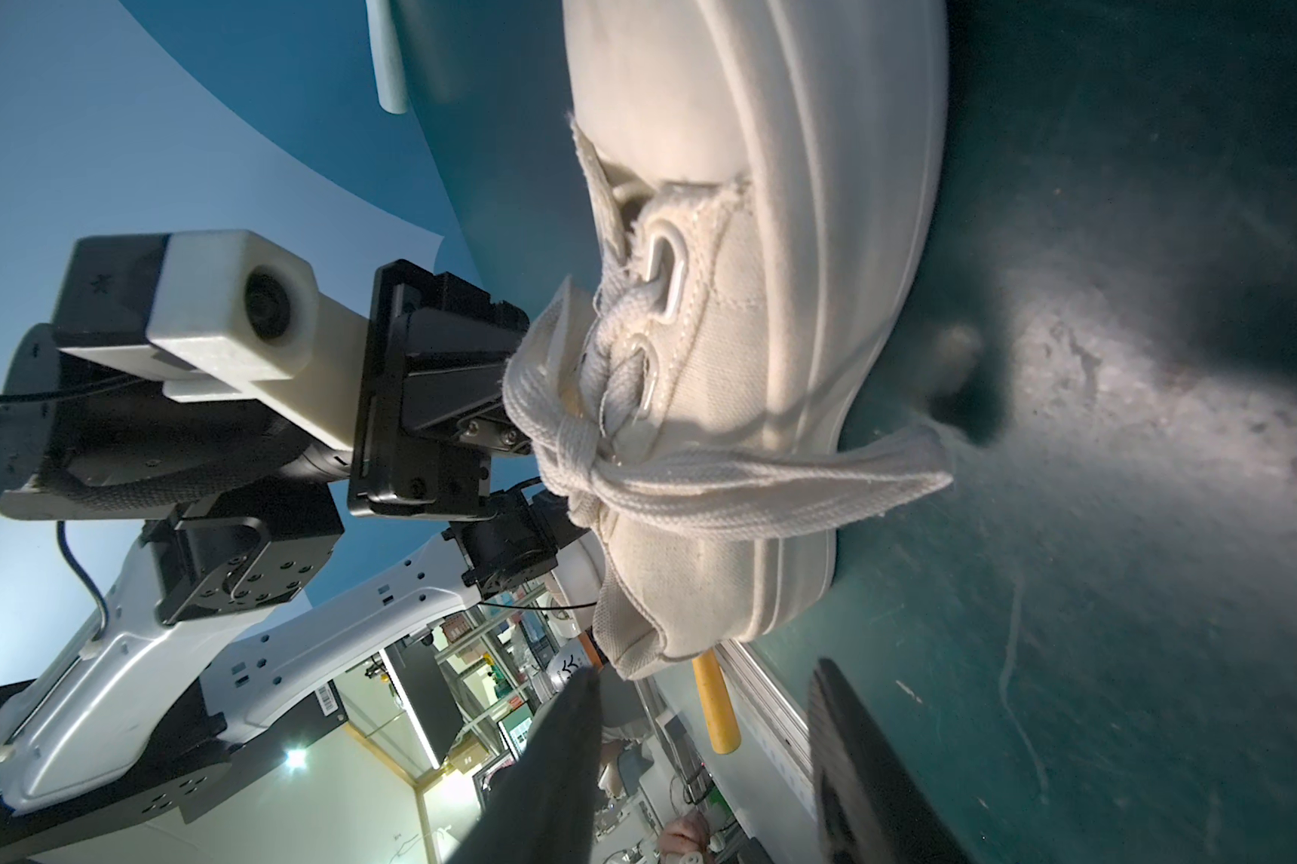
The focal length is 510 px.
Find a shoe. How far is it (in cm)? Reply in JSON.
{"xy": [758, 124], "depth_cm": 8.4}
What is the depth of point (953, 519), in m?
0.145
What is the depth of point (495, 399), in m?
0.189
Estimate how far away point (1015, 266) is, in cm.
10.3
